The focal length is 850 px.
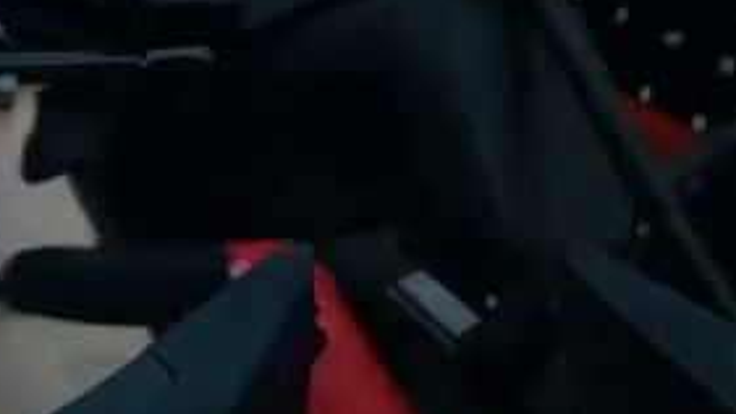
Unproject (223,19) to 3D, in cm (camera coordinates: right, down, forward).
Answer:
(-3.1, -4.0, 18.0)

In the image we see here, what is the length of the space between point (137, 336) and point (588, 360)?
0.439m

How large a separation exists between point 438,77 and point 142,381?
0.298ft

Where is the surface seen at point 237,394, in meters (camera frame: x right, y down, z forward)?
(-0.011, 0.015, 0.071)

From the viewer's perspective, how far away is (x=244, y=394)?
7.3cm

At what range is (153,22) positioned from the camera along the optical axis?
0.572 feet

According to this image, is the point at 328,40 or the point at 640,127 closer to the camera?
the point at 328,40

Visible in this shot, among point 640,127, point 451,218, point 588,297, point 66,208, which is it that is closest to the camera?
point 588,297

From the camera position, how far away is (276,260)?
101 millimetres

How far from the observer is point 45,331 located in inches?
18.97

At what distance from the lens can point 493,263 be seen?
153 millimetres

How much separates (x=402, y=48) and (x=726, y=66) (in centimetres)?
32.3

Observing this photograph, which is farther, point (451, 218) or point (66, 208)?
point (66, 208)

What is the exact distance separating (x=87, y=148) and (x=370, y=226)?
0.077 meters

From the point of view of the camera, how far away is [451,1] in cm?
15.1

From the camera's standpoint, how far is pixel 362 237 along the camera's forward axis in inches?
6.69

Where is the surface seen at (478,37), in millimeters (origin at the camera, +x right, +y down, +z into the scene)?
(20, -31, 154)

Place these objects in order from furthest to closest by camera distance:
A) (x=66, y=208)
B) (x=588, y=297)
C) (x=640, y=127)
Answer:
(x=66, y=208) > (x=640, y=127) > (x=588, y=297)

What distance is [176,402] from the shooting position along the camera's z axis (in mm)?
67

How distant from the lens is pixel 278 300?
89 millimetres

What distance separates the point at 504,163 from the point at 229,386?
0.297 ft

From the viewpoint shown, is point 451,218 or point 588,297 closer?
point 588,297
